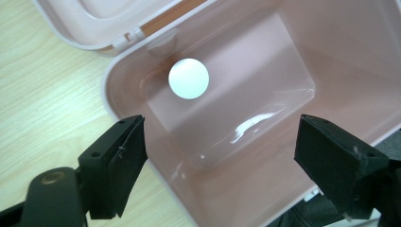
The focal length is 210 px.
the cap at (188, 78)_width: 40 millimeters.
